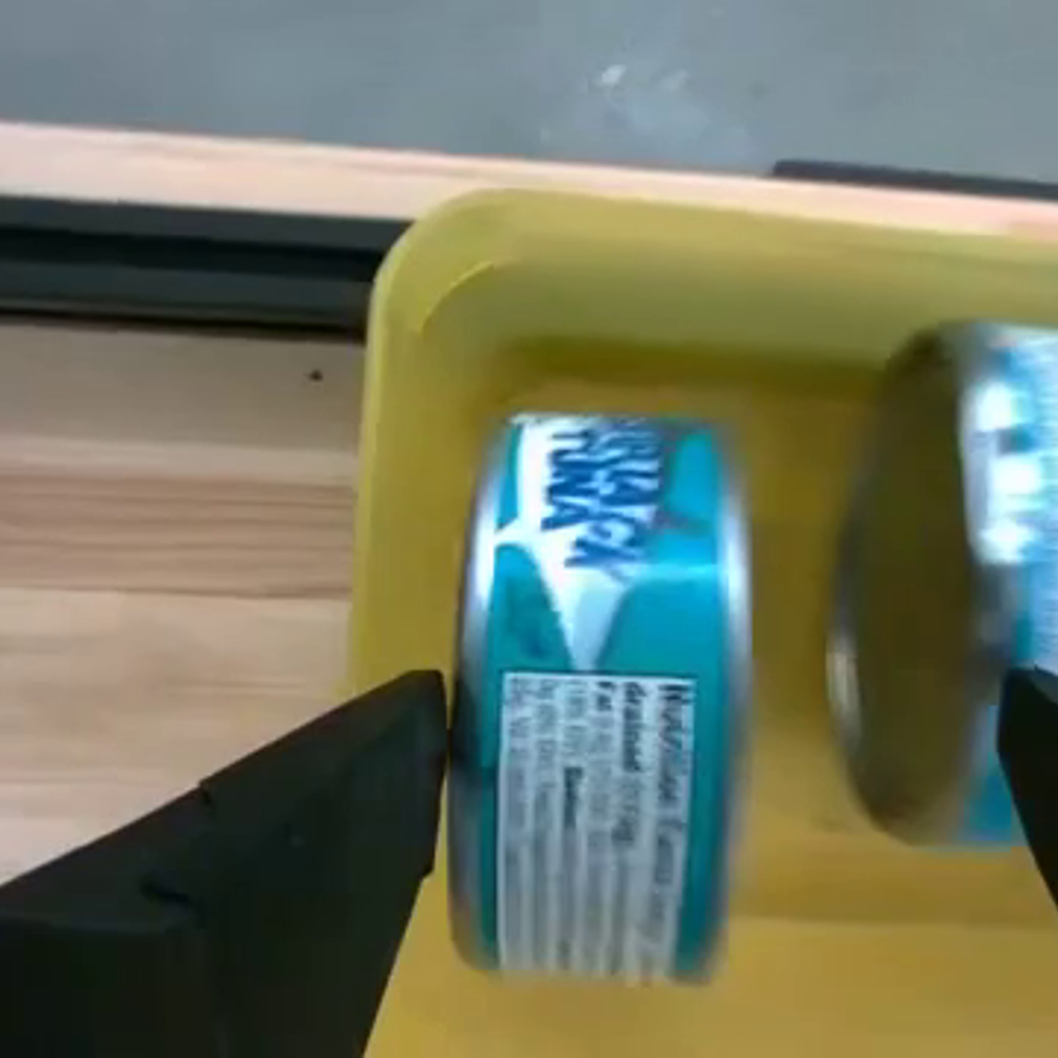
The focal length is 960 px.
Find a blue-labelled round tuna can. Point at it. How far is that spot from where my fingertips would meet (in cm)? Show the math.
Where the fingertips would meet: at (731, 705), depth ≈ 11.0 cm
Blue-labelled round tuna can: at (589, 700), depth ≈ 10.9 cm
Ahead = object depth − fingertip depth = 10.9 − 11.0 = -0.1 cm
Right of the fingertips ≈ -1.6 cm
Down from the fingertips ≈ 0.0 cm
Distance = √(ahead² + right² + down²) = √((-0.1)² + (-1.6)² + 0.0²) = 1.6 cm
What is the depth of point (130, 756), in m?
0.18
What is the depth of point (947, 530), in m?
0.13
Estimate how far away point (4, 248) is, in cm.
18.2
